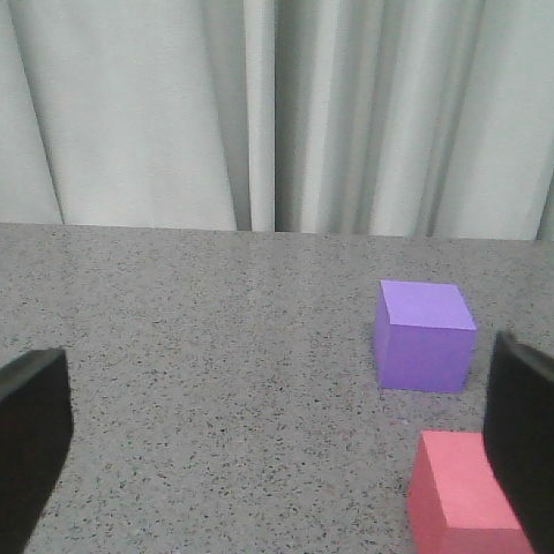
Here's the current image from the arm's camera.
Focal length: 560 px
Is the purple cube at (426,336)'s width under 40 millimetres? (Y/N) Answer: N
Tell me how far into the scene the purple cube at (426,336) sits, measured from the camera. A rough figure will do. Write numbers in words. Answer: four hundred one millimetres
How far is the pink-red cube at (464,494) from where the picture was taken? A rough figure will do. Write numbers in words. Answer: two hundred seventy-seven millimetres
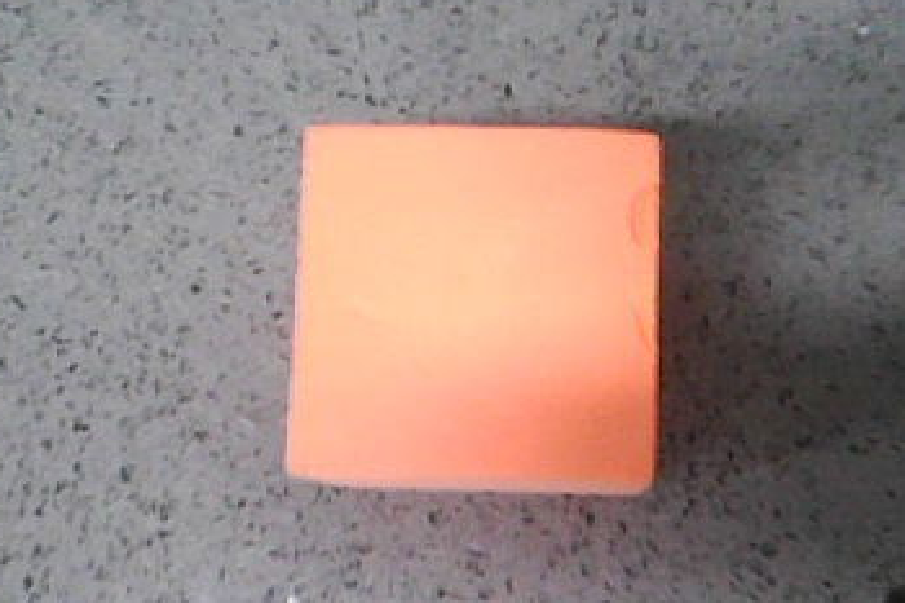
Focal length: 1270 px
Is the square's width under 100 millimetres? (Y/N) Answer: Y
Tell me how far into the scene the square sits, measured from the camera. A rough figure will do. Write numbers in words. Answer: two hundred eleven millimetres
